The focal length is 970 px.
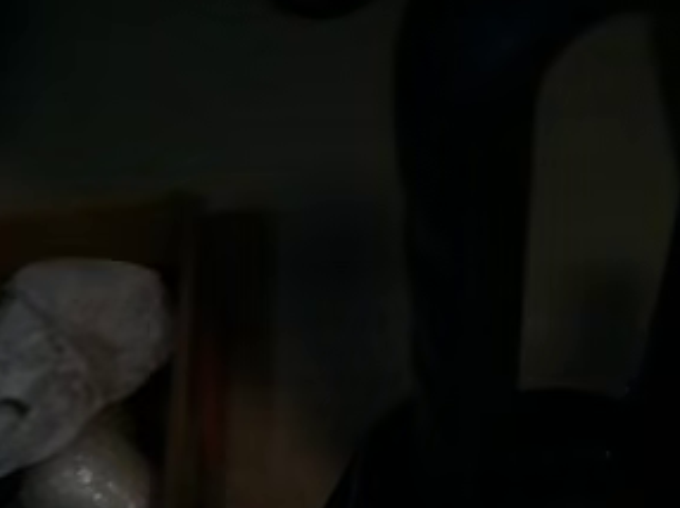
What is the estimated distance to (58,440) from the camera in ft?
2.135

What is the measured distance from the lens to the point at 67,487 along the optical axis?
661 millimetres

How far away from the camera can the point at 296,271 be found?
0.917 meters

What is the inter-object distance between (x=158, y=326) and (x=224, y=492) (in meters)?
0.149

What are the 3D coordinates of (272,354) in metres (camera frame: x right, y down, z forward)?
(-0.058, 0.090, 0.866)

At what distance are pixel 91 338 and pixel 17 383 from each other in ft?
0.185

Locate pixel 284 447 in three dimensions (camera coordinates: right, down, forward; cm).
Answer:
(-4.5, 16.1, 80.9)

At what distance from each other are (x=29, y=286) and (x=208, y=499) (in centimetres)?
20.2

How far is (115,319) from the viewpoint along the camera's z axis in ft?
2.392

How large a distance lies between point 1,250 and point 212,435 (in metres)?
0.255

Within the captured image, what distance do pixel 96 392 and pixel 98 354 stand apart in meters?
0.033

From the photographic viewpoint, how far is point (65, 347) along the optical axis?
693 mm

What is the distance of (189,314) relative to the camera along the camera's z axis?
732 mm

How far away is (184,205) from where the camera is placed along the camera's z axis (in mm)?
813

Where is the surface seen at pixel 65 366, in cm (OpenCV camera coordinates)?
(-18.5, 7.7, 68.2)

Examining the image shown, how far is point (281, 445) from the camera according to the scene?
0.811m

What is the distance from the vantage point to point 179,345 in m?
0.716

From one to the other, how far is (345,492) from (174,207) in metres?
0.748
